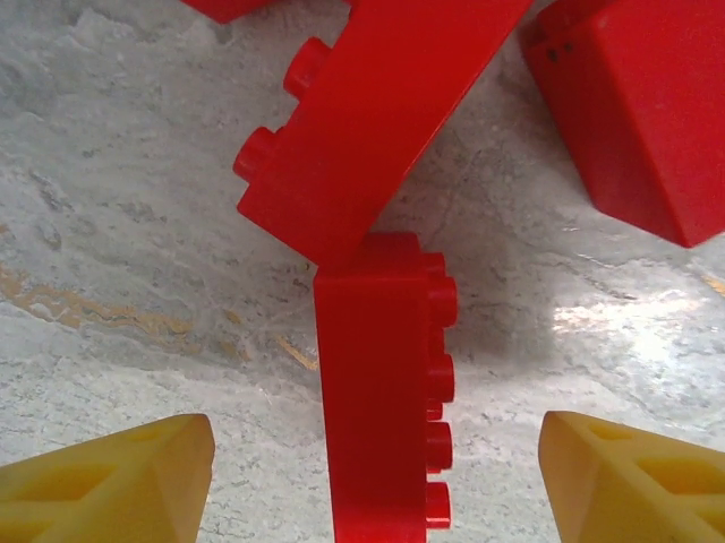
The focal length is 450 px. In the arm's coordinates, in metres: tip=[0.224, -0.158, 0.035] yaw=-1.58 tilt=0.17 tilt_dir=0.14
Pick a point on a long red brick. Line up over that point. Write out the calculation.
Long red brick: at (380, 396)
Spot straight below the gripper: (374, 439)
Offset right in the picture ~ 0.002 m
Offset up in the picture ~ 0.016 m
Picture right, in the arm's axes = (cos(yaw), sin(yaw)) = (cos(-1.58), sin(-1.58)) = (-0.009, -1.000)
Picture up, in the arm's axes = (-sin(yaw), cos(yaw)) = (1.000, -0.009)
Move = offset right * picture right + offset up * picture up = 0.002 * (-0.009, -1.000) + 0.016 * (1.000, -0.009) = (0.016, -0.002) m
New position = tip + move = (0.224, -0.158) + (0.016, -0.002) = (0.240, -0.160) m
Length of the move = sqrt(0.016**2 + (-0.002)**2) = 0.016 m
Lined up before the move (within 0.02 m)? 0.016 < 0.02, so yes
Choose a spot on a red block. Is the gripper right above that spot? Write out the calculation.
Red block: at (640, 108)
Spot straight below the gripper: (374, 439)
Offset right in the picture ~ 0.039 m
Offset up in the picture ~ 0.064 m
Picture right, in the arm's axes = (cos(yaw), sin(yaw)) = (cos(-1.58), sin(-1.58)) = (-0.009, -1.000)
Picture up, in the arm's axes = (-sin(yaw), cos(yaw)) = (1.000, -0.009)
Move = offset right * picture right + offset up * picture up = 0.039 * (-0.009, -1.000) + 0.064 * (1.000, -0.009) = (0.064, -0.040) m
New position = tip + move = (0.224, -0.158) + (0.064, -0.040) = (0.288, -0.198) m
Length of the move = sqrt(0.064**2 + (-0.040)**2) = 0.075 m
Lined up (within 0.02 m)? 0.075 >= 0.02, so no
